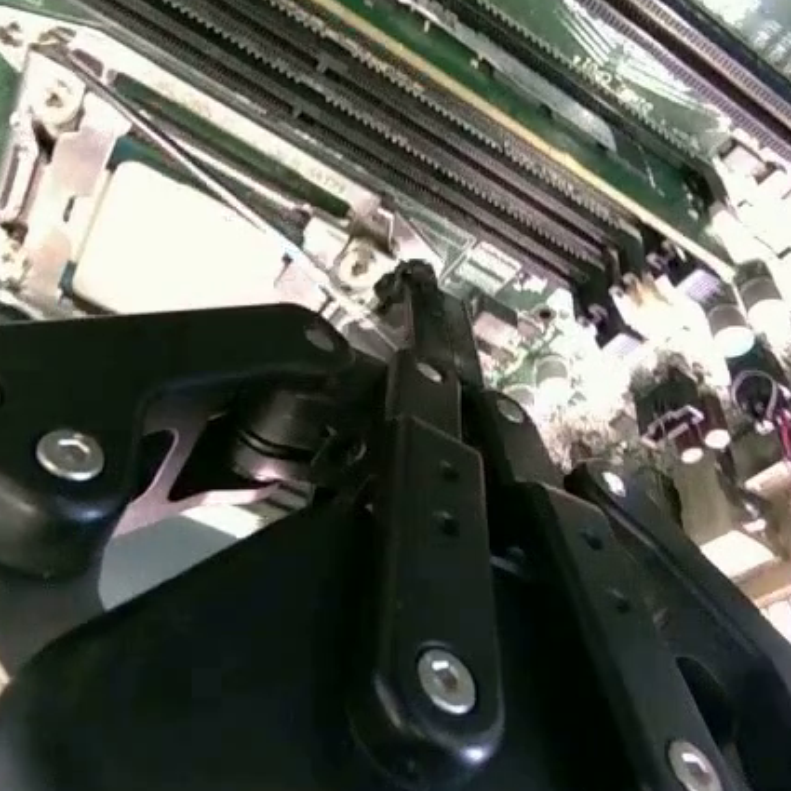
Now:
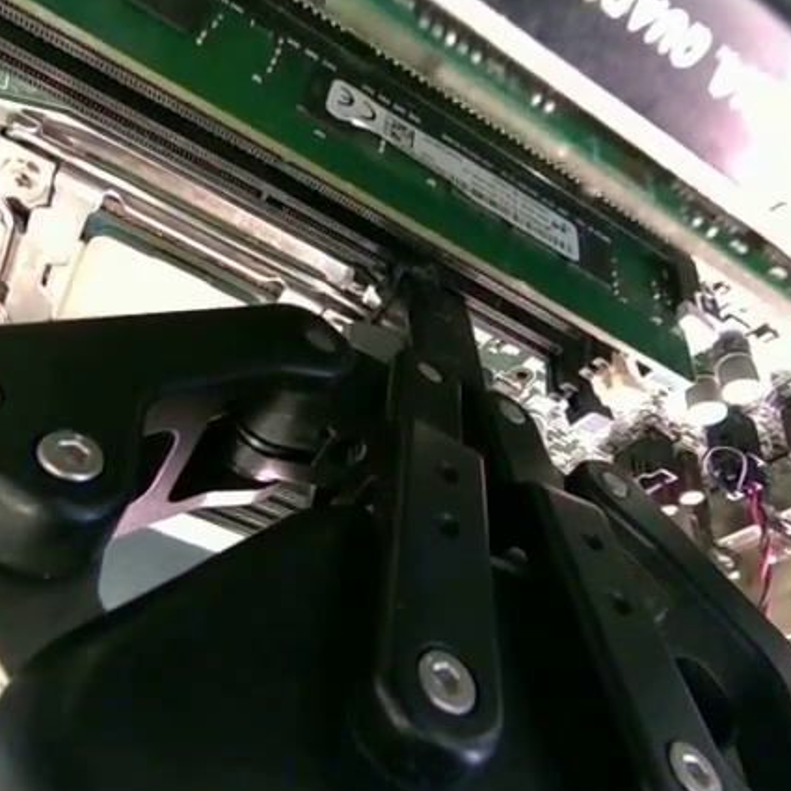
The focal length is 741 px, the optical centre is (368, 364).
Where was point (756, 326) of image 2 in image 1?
[779, 249]
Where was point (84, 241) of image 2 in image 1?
[110, 169]
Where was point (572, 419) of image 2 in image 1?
[601, 344]
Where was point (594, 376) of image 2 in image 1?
[624, 296]
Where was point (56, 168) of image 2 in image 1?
[86, 88]
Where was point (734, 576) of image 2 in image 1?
[759, 526]
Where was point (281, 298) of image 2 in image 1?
[306, 230]
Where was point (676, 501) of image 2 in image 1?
[701, 443]
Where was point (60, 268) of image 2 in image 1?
[83, 202]
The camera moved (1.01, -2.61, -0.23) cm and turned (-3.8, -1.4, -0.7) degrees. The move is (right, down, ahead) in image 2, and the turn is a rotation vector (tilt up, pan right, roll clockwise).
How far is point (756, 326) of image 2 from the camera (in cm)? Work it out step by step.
Same point in image 1: (779, 249)
Lens distortion: small
With the camera's turn undone = (779, 249) rotated by (3.8, 1.4, 0.7) degrees = (810, 201)
Shift in y = 201 - 326 = -125 px
Pixels from centre = 201 - 364 = -163 px
Depth = (focal length * move down - pixels from centre * move ahead) / shift = (741 * (-2.61) - (-163) * (-0.23)) / (-125) = (-1934.01 - 37.49) / (-125) = -1971.5 / (-125) = 15.8 cm
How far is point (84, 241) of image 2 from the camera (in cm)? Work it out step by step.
Same point in image 1: (110, 169)
Lens distortion: small
With the camera's turn undone = (110, 169) rotated by (3.8, 1.4, 0.7) degrees = (128, 114)
Shift in y = 114 - 241 = -127 px
Pixels from centre = 114 - 364 = -250 px
Depth = (focal length * move down - pixels from centre * move ahead) / shift = (741 * (-2.61) - (-250) * (-0.23)) / (-127) = (-1934.01 - 57.5) / (-127) = -1991.51 / (-127) = 15.7 cm
